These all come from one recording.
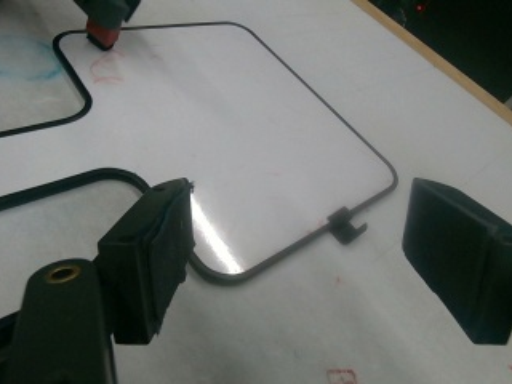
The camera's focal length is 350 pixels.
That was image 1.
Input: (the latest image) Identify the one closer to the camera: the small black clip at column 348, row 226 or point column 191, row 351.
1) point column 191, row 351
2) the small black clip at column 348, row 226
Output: 1
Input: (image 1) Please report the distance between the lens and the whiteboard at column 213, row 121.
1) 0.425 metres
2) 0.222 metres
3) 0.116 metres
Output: 2
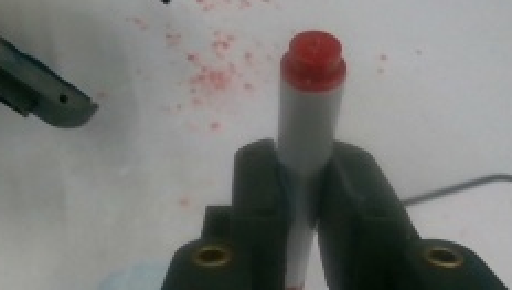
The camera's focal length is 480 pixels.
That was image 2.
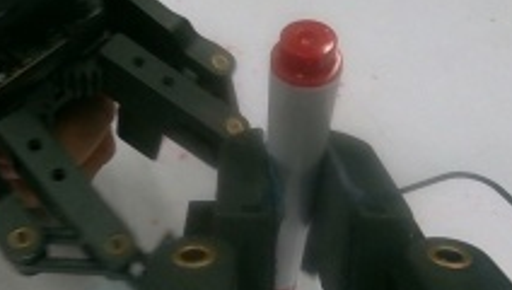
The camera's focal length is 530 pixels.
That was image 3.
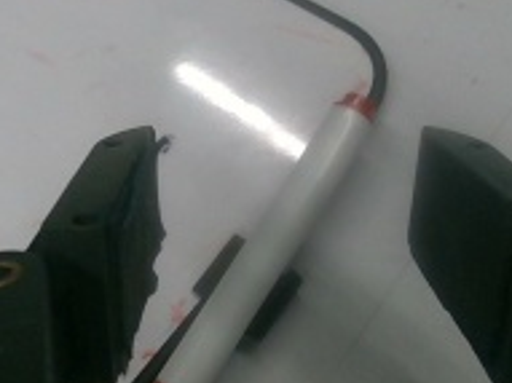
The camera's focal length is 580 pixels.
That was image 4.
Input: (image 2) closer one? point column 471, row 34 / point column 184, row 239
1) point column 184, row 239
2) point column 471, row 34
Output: 1
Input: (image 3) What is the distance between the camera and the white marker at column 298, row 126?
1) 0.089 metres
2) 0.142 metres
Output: 1
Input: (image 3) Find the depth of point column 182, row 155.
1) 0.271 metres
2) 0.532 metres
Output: 1
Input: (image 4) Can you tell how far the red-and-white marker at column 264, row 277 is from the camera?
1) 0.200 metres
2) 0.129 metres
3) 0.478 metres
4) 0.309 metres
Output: 2
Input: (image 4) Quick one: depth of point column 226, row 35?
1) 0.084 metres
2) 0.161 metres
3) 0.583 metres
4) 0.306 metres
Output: 2
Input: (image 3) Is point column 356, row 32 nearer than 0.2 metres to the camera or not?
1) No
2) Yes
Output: 1
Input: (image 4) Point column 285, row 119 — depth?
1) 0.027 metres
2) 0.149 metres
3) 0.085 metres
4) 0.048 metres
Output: 2
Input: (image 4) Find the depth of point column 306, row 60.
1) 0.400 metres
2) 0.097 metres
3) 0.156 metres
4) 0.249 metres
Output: 3
